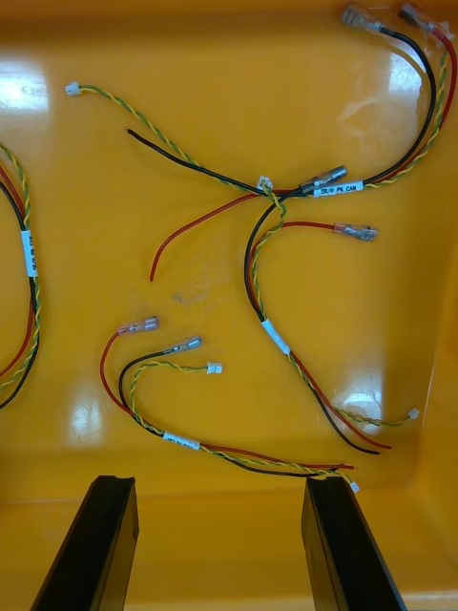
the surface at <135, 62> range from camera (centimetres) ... 16.0
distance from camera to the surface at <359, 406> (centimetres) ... 22.6
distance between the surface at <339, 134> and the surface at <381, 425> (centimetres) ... 17.0
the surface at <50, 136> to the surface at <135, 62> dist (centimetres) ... 5.1
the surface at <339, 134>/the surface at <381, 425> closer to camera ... surface at <339, 134>
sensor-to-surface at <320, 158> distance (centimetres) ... 17.6
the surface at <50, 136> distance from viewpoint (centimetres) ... 17.0
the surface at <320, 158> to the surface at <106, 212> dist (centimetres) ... 10.5
